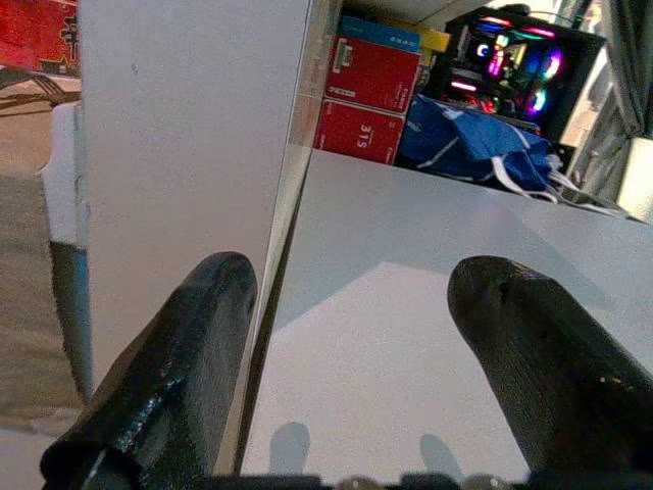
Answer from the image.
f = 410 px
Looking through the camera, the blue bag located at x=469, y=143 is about 848 millimetres away.
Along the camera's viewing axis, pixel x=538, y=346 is 72 millimetres out.
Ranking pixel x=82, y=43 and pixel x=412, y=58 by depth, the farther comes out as pixel x=412, y=58.
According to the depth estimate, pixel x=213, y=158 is 182 millimetres from the camera.
